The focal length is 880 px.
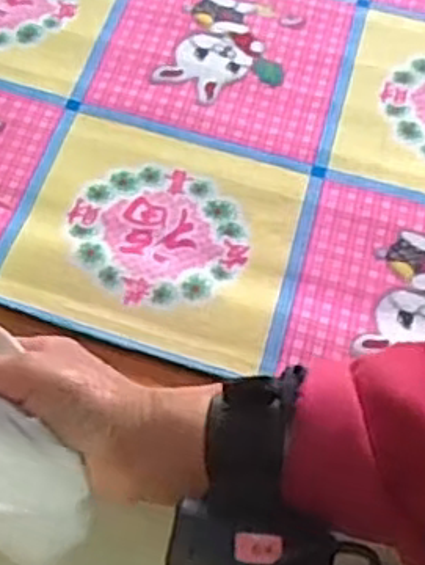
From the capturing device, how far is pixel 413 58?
33.00 inches

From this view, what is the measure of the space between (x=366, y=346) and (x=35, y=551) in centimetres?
34.0

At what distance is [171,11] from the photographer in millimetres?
839

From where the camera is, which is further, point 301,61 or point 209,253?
point 301,61

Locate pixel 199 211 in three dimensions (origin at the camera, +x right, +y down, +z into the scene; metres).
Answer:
(-0.011, -0.059, 0.730)

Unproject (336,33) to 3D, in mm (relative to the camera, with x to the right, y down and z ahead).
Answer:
(116, -235, 847)

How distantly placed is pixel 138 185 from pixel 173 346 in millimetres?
156

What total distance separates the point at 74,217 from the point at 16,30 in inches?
8.47

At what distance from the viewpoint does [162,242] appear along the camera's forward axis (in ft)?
2.32

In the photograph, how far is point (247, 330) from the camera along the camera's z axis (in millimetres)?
665

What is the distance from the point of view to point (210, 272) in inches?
27.43

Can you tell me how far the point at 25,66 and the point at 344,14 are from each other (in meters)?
0.31

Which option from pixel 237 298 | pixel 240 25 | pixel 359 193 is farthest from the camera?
pixel 240 25

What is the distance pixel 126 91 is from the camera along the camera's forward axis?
781 mm

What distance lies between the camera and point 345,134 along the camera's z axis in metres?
0.79

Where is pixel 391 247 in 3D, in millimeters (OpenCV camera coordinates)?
(143, -29, 731)

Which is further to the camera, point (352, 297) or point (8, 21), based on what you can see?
point (8, 21)

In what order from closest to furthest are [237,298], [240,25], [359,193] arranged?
[237,298]
[359,193]
[240,25]

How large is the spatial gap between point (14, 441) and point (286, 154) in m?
0.43

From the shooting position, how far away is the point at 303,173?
764 mm

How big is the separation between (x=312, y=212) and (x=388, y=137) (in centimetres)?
11.0

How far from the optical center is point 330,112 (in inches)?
31.39

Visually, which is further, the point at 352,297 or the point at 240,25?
the point at 240,25
